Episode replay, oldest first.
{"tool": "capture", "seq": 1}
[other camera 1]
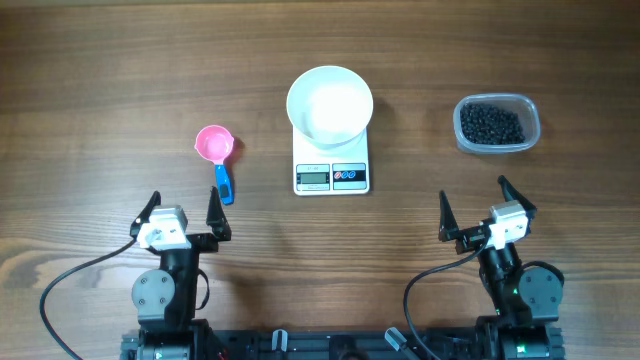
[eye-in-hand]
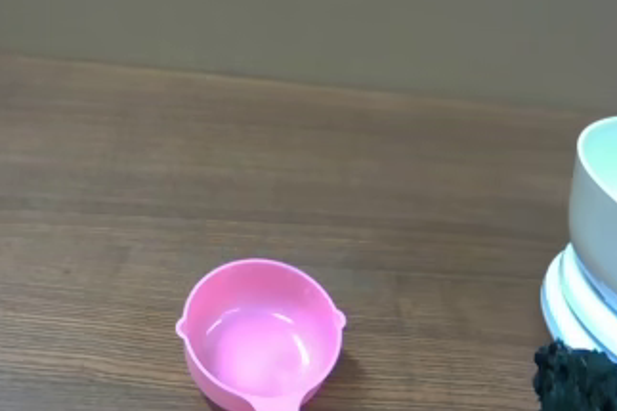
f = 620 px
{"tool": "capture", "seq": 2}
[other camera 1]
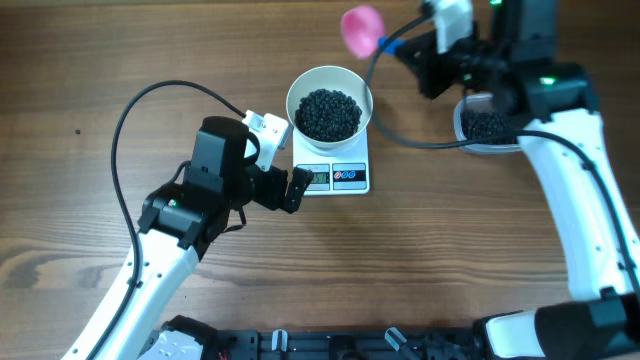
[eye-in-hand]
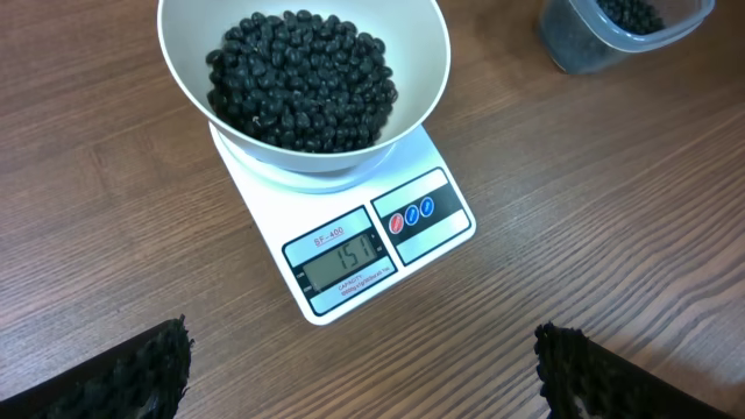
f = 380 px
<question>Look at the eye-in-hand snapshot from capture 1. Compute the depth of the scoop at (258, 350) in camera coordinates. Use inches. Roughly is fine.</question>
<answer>About 12 inches</answer>
